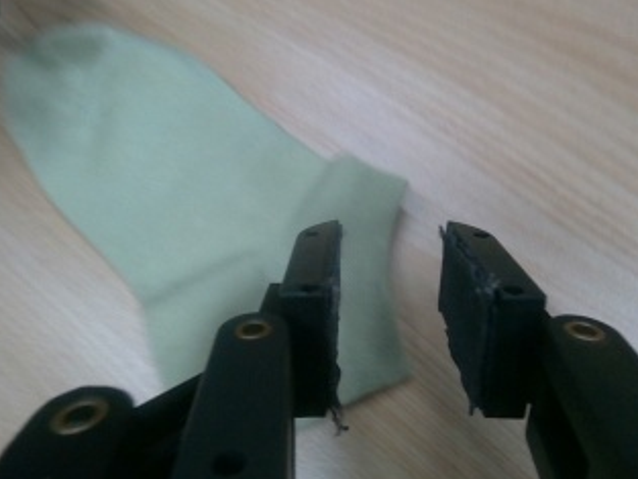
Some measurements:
Which is more close to camera, point column 504, row 408 or point column 545, row 49? Return JSON.
=> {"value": "point column 504, row 408"}
Between point column 107, row 215 and point column 176, row 27, which is at greater depth? Return JSON.
=> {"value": "point column 176, row 27"}
Distance between point column 107, row 215 and point column 176, row 27 please
Answer in m. Return JSON.
=> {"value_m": 0.091}
